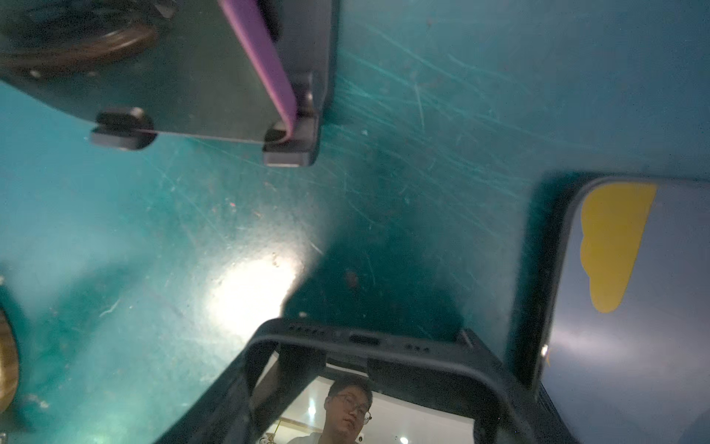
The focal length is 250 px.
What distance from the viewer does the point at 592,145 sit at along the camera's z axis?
81mm

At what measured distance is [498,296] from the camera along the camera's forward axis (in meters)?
0.09

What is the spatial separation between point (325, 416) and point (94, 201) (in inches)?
4.83

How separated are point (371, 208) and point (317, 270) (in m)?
0.03

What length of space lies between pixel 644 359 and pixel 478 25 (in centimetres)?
11.9

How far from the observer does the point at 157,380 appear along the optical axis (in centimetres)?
11.4

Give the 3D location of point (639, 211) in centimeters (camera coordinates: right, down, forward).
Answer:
(9.0, 0.3, 7.9)

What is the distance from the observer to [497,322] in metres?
0.09

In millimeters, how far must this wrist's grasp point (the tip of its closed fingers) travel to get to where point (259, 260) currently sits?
48

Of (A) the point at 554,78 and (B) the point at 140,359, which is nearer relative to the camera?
(A) the point at 554,78

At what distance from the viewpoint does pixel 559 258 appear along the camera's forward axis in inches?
3.29

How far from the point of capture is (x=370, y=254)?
94 millimetres

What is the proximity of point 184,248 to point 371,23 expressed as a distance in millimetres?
107

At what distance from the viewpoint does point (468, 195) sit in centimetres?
8.7

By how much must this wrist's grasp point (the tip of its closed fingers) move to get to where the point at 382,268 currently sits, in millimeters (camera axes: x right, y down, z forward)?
(11, -27, 0)

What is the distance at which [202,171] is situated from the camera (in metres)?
0.10

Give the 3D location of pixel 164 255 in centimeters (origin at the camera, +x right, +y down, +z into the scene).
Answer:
(-8.1, 2.0, 10.4)

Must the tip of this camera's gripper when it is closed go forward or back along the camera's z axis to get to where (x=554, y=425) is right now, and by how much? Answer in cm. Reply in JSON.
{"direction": "back", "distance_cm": 3.7}

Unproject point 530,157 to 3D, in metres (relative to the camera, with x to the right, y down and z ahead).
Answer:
(0.058, -0.014, 0.083)

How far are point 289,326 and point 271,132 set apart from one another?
2.21 inches

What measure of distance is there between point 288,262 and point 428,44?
0.09 m

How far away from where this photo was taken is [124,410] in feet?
0.39

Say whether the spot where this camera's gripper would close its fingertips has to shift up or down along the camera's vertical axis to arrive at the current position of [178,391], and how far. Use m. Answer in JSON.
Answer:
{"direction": "down", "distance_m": 0.030}

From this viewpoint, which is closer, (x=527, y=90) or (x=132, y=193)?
(x=527, y=90)

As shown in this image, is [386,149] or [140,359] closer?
[386,149]
